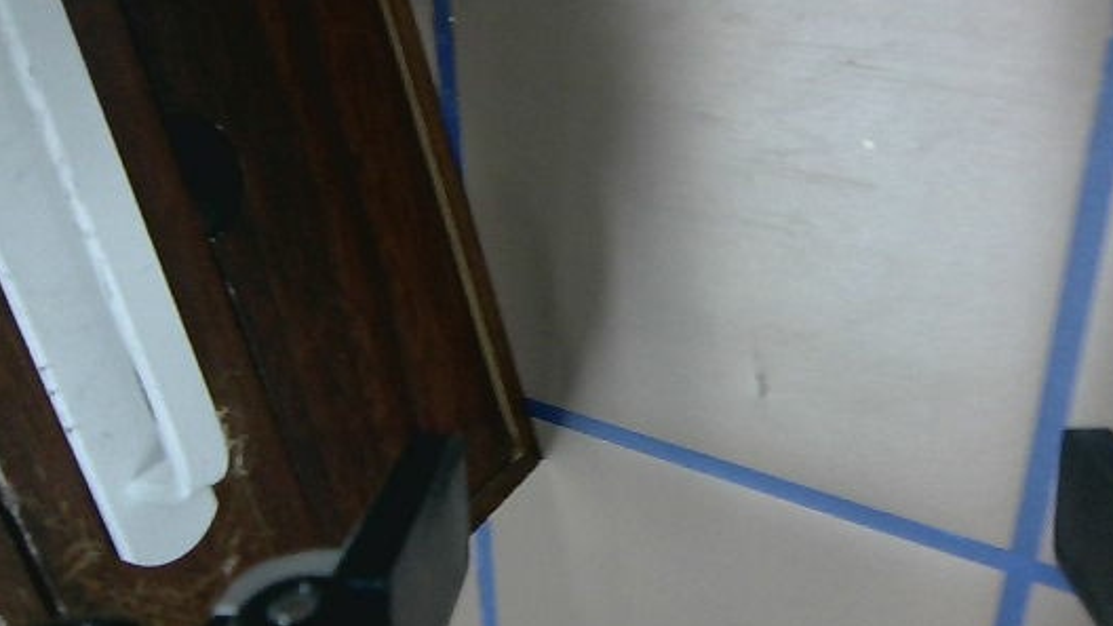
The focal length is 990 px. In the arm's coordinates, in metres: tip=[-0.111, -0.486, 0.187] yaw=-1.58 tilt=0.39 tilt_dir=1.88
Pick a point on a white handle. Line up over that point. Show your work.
White handle: pixel (76, 266)
Going straight down, the gripper lands at: (933, 167)
Gap right in the picture ~ -0.186 m
Gap up in the picture ~ -0.001 m
Picture right, in the arm's axes = (cos(yaw), sin(yaw)) = (cos(-1.58), sin(-1.58)) = (-0.009, -1.000)
Picture up, in the arm's axes = (-sin(yaw), cos(yaw)) = (1.000, -0.009)
Move = gap right * picture right + gap up * picture up = -0.186 * (-0.009, -1.000) + (-0.001) * (1.000, -0.009) = (0.001, 0.186) m
Goal = tip + move = (-0.111, -0.486) + (0.001, 0.186) = (-0.110, -0.300) m
Length of the move = sqrt(0.001**2 + 0.186**2) = 0.186 m
Lined up to begin with (within 0.02 m)? 0.186 >= 0.02, so no
